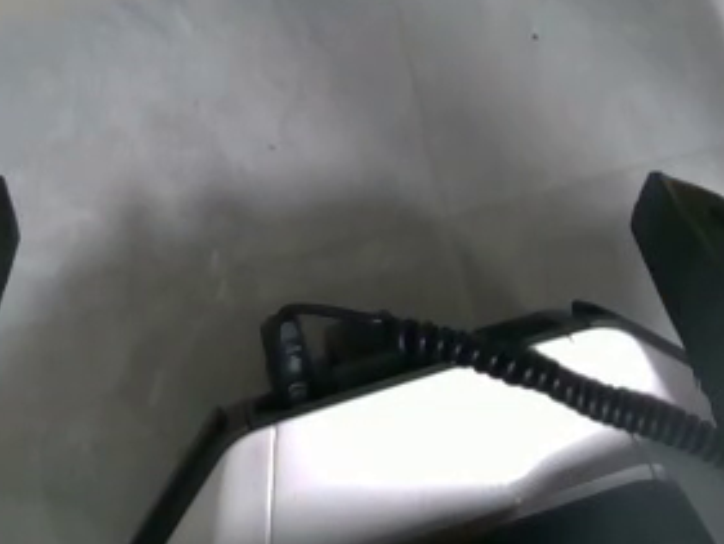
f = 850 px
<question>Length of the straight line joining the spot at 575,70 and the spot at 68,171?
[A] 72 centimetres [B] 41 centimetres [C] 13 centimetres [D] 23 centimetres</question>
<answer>[B]</answer>
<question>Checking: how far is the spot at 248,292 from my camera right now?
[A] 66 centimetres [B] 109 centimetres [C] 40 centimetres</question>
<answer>[A]</answer>
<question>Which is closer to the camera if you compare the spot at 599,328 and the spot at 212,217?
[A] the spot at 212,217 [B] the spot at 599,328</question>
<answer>[B]</answer>
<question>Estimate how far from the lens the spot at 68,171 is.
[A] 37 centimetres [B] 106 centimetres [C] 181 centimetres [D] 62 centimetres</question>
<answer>[D]</answer>
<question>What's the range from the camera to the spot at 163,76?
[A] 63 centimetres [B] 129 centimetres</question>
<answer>[A]</answer>
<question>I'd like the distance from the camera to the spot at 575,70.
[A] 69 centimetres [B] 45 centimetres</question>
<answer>[A]</answer>
